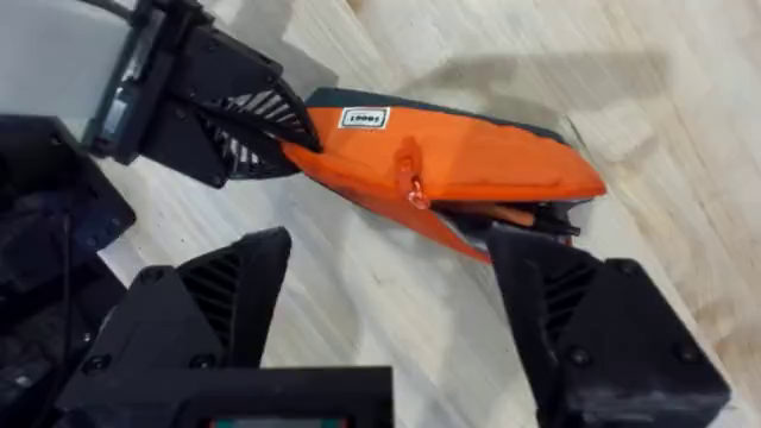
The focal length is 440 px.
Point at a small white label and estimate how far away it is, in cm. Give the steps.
Location: (365, 118)
Opposite edges: (341, 117), (388, 117)
Span in the image = 388 - 341 = 47 px
Actual span ≈ 3.5 cm
Depth = focal length * actual span / span in the image = 440 * 3.5 / 47 = 32.8 cm
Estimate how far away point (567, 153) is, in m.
0.295
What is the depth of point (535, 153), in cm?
28.7
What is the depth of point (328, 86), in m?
0.361
